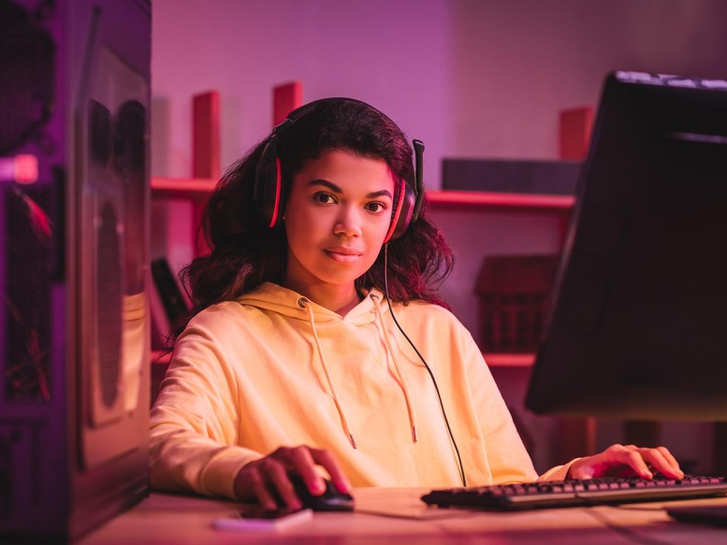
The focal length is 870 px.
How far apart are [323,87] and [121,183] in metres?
2.03

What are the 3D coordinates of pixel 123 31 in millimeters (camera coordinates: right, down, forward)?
(-236, -237, 850)

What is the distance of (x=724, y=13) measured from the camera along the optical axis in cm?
313

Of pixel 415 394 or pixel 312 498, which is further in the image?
pixel 415 394

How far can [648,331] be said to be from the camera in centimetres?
78

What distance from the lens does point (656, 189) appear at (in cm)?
76

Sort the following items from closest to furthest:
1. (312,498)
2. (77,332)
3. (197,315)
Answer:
(77,332)
(312,498)
(197,315)

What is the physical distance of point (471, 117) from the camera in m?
2.94

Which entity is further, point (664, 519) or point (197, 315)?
point (197, 315)

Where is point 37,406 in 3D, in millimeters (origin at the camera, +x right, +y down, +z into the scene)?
(-264, 108, 700)

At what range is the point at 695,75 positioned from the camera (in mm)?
3065

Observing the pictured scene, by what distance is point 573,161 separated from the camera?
270 cm

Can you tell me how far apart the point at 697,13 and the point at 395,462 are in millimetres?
2361

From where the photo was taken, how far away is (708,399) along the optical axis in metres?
0.82

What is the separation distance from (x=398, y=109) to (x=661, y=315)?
2.16m

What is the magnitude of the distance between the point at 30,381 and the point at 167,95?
2.07 meters

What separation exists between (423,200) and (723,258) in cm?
91

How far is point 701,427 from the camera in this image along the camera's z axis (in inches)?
121

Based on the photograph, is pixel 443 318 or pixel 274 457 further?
pixel 443 318

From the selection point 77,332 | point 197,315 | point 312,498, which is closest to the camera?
point 77,332

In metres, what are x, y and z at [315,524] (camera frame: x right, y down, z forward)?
(-0.04, 0.23, 0.78)

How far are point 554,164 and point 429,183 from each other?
0.43 m

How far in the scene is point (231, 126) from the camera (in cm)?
270
